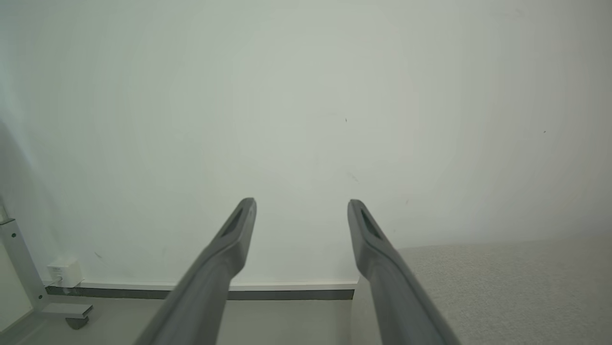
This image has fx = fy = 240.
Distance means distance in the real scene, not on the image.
Determine the distance from the spot at 71,57 to the spot at 364,87. -> Roughly 820 mm
Please report the distance between the lens and the spot at 96,81. -> Roughly 644 mm
At what distance from the camera does the spot at 417,172 appear? -> Roughly 672 mm
Please determine whether the spot at 539,313 is closer to the camera than the spot at 364,87. Answer yes or no. -> Yes
The spot at 417,172 to the spot at 96,81, how far? -> Roughly 953 mm
How far back from the lens is the spot at 230,14? -> Roughly 576 mm
What's the depth of the spot at 72,81 in this frame? -> Roughly 647 mm
The spot at 72,81 is how far from the spot at 539,313? -> Roughly 1139 mm
